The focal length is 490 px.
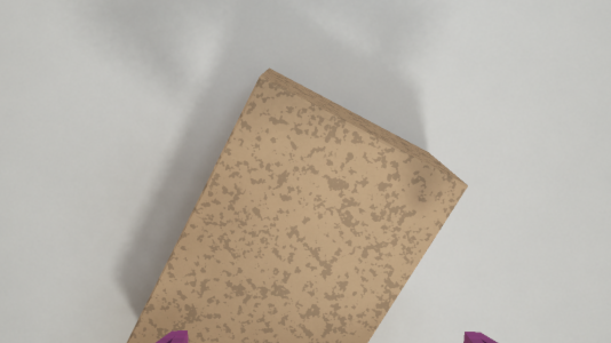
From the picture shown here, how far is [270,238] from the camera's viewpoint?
18.9cm

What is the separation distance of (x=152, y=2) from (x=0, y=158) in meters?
0.110

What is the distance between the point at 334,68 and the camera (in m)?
0.231

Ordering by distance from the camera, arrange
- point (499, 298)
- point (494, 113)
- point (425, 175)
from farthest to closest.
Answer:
point (499, 298)
point (494, 113)
point (425, 175)

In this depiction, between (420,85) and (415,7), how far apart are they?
0.036 meters

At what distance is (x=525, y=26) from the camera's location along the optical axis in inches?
8.96

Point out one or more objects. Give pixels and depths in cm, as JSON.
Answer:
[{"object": "box", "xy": [296, 238], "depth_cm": 18.9}]

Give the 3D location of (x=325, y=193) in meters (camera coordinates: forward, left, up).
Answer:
(0.185, -0.008, -0.008)

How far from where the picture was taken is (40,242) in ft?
0.827

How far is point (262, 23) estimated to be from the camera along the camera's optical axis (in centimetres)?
22.5

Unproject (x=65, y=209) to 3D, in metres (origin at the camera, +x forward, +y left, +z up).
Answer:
(0.248, 0.123, -0.020)

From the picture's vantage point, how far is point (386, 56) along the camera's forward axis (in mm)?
230

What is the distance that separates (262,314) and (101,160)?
11.5cm

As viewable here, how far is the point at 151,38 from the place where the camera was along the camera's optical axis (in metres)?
0.226

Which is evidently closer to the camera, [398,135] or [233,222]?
[233,222]

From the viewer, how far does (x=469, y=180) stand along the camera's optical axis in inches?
9.70

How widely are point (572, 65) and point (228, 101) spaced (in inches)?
6.45
